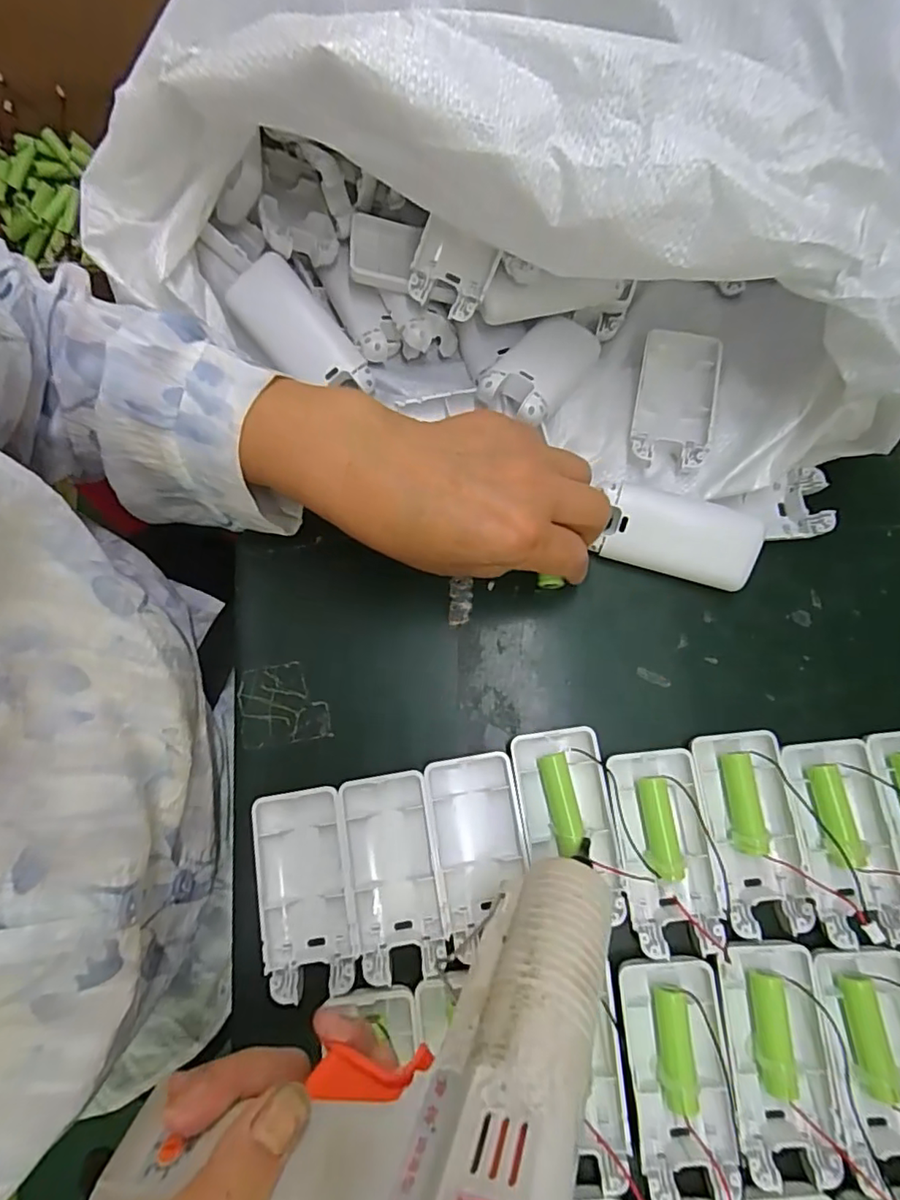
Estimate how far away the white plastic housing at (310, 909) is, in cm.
28.7
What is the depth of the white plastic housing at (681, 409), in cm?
34.3
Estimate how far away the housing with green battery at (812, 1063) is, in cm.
26.3
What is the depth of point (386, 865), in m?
0.281
